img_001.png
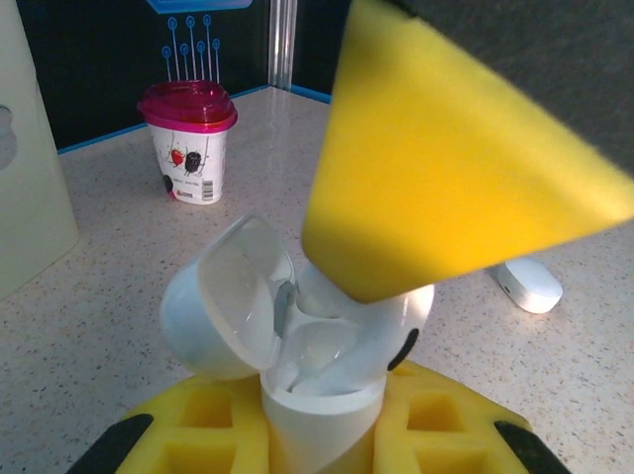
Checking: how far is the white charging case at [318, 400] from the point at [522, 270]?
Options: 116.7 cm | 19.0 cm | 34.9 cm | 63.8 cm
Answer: 34.9 cm
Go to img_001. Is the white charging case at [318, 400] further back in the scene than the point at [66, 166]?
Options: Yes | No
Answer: No
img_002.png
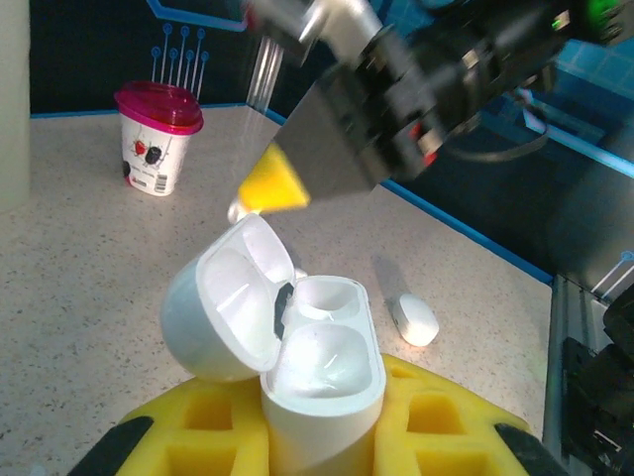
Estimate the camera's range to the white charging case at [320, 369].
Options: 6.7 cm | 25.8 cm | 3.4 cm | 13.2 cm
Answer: 6.7 cm
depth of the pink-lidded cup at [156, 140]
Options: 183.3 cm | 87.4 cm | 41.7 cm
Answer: 41.7 cm
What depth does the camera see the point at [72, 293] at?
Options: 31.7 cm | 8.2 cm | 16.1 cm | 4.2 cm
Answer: 31.7 cm
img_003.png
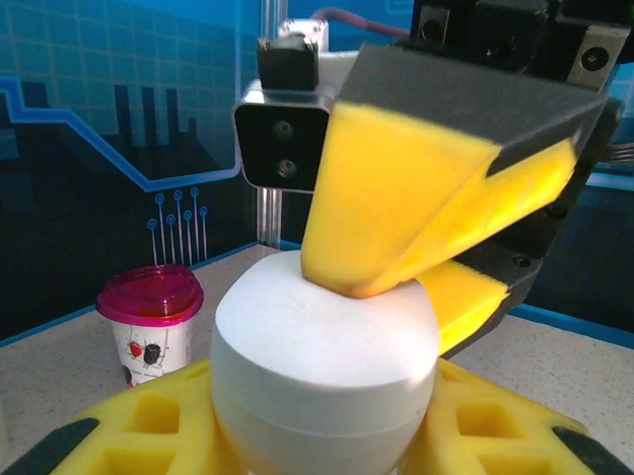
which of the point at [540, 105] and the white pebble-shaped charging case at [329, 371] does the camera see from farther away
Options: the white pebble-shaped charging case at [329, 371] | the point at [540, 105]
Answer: the point at [540, 105]
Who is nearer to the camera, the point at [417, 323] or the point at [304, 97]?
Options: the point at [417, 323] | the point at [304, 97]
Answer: the point at [417, 323]
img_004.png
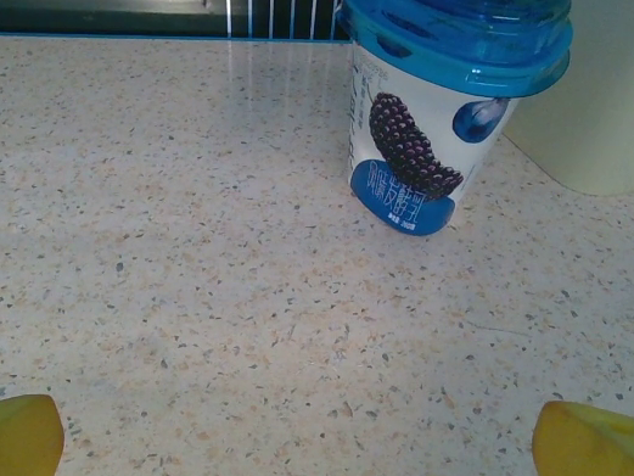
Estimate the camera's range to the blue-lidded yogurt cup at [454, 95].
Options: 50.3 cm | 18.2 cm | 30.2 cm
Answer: 18.2 cm
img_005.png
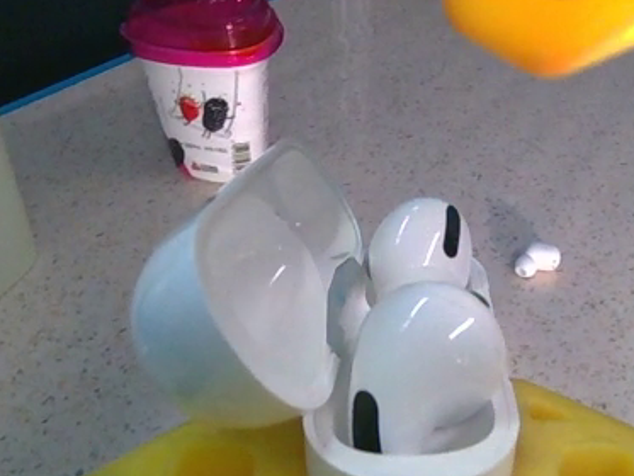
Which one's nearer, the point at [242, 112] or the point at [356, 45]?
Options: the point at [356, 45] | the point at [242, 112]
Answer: the point at [242, 112]
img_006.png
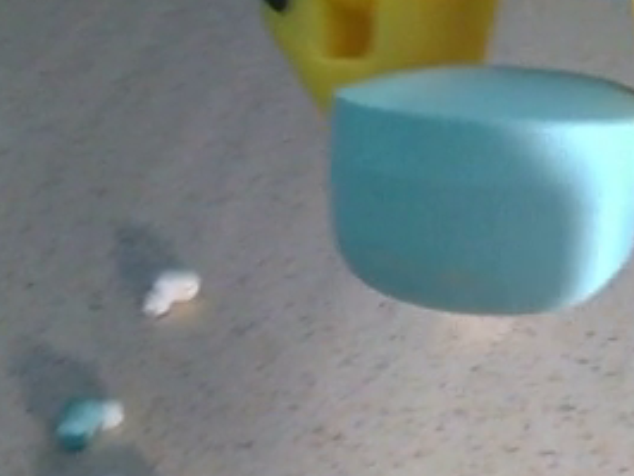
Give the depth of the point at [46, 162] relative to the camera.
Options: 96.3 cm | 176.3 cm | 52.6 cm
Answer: 52.6 cm
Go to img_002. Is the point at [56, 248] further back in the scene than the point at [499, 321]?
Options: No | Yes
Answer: No
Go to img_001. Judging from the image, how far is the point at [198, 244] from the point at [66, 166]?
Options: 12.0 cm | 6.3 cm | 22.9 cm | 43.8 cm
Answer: 22.9 cm
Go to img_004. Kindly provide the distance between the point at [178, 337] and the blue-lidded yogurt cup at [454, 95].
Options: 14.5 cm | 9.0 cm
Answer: 14.5 cm
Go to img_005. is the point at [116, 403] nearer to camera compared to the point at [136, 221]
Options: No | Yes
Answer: Yes
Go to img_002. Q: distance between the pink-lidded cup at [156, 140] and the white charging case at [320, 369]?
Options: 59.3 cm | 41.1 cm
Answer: 41.1 cm
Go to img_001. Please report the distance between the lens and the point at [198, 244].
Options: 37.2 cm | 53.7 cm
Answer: 37.2 cm
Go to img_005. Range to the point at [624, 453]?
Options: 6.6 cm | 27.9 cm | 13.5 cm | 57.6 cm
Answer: 6.6 cm
